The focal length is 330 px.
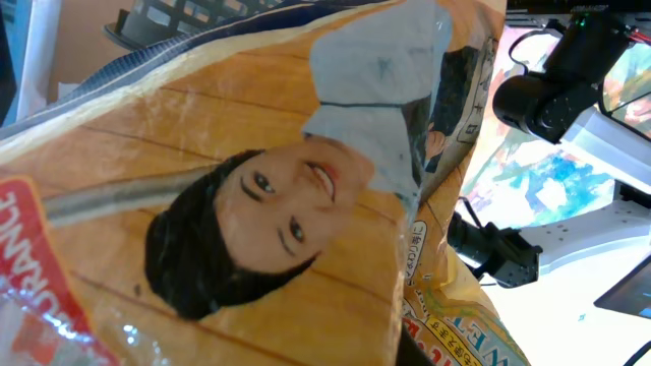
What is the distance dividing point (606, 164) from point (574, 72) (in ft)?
0.44

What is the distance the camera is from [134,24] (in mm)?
347

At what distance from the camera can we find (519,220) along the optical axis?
138.3 cm

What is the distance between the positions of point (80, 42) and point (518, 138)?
4.353 ft

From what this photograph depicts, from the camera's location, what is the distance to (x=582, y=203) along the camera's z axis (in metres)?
1.45

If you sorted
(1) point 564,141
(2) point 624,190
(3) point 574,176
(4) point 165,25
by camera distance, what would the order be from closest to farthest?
(4) point 165,25
(1) point 564,141
(2) point 624,190
(3) point 574,176

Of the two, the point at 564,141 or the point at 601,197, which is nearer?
the point at 564,141

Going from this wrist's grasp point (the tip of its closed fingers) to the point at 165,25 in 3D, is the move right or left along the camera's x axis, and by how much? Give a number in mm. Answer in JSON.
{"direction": "left", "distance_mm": 171}

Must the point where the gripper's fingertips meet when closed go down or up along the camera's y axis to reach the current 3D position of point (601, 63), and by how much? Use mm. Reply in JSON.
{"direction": "up", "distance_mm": 165}

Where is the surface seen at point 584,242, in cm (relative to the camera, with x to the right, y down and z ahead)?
(37.8, 8.8, 47.2)

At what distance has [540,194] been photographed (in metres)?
1.36

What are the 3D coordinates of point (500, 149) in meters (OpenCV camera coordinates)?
(0.651, -0.115, 1.199)

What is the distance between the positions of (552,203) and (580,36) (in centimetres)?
127.6

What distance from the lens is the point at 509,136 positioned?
46.49 inches

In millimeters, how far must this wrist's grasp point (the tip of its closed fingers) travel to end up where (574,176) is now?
1660

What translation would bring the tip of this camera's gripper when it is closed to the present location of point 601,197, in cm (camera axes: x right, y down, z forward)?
(125.4, 3.8, 137.3)

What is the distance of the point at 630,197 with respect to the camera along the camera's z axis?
0.48 meters

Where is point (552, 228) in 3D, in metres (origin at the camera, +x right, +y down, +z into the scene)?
(0.349, 0.071, 0.496)

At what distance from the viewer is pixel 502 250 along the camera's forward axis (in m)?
0.47

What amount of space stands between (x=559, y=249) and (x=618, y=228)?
0.303 ft

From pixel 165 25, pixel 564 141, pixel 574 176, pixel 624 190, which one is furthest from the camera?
pixel 574 176

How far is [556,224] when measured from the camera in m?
0.50

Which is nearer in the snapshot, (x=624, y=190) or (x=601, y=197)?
(x=624, y=190)

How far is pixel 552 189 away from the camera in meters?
1.37

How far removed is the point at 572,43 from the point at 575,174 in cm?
126.8

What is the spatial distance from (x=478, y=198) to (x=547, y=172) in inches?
13.09
